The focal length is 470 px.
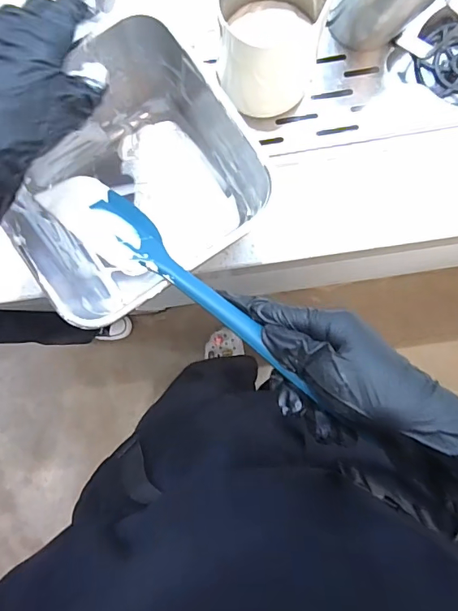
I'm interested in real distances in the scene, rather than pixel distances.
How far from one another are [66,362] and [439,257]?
3.195 feet

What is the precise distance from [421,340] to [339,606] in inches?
42.65

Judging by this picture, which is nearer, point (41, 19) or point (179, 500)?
point (41, 19)

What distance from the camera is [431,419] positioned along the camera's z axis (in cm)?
24.9

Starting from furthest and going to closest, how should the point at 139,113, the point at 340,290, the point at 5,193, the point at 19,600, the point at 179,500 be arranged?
the point at 340,290, the point at 139,113, the point at 179,500, the point at 19,600, the point at 5,193

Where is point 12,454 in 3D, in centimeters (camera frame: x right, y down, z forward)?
(-56.3, 38.5, 118.7)

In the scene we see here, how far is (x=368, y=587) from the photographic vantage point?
0.251 m

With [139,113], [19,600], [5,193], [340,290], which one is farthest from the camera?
[340,290]

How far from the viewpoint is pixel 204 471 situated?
1.215 feet

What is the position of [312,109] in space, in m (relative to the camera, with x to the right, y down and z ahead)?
(0.079, -0.189, 0.445)

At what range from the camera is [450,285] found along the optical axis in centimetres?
121.4

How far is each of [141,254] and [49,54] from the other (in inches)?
5.01

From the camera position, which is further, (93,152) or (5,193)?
(93,152)

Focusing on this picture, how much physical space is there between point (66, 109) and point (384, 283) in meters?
1.073

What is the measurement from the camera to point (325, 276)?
1.190 m

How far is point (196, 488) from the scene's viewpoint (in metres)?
0.344

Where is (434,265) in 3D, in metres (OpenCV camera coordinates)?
(0.507, -0.103, 1.202)

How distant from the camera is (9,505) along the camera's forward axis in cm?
119.2

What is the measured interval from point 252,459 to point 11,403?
986 mm

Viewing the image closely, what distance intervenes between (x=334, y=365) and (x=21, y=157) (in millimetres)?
200

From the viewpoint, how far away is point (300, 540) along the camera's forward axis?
280 millimetres

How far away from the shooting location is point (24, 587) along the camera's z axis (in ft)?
0.880

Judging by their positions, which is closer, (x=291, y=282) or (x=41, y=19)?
(x=41, y=19)
